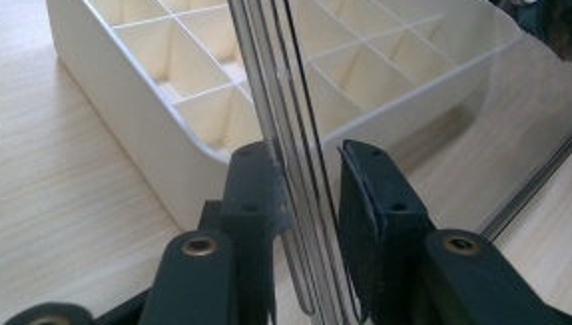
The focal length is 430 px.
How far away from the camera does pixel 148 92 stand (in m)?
0.181

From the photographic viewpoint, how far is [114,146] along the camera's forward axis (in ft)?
0.797

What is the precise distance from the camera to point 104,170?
0.760 feet

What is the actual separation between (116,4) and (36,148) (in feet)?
0.383

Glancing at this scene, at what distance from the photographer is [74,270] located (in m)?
0.196

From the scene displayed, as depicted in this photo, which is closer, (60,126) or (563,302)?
(60,126)

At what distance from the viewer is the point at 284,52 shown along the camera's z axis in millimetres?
81

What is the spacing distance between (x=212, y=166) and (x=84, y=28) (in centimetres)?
10.8

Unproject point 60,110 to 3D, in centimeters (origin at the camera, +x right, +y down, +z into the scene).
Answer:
(-13.2, -3.0, 24.6)

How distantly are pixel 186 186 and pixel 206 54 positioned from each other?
0.290 feet

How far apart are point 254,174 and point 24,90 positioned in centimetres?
22.0

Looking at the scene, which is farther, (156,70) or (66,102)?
(156,70)

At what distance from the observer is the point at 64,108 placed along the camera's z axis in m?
0.248

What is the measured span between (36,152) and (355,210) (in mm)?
201

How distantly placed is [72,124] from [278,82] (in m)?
0.201

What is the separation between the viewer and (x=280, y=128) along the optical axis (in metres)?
0.086

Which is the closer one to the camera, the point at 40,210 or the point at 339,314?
the point at 339,314

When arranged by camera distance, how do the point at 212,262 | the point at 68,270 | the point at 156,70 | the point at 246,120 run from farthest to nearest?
the point at 156,70 > the point at 246,120 > the point at 68,270 > the point at 212,262

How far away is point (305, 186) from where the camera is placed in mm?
91

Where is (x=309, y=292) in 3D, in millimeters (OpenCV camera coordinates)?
(5, 28, 96)

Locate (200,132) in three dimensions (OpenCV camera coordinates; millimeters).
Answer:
(-48, -17, 241)

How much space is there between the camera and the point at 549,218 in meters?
0.326

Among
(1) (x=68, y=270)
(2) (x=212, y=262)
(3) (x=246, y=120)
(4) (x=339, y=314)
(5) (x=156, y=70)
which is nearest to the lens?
(2) (x=212, y=262)
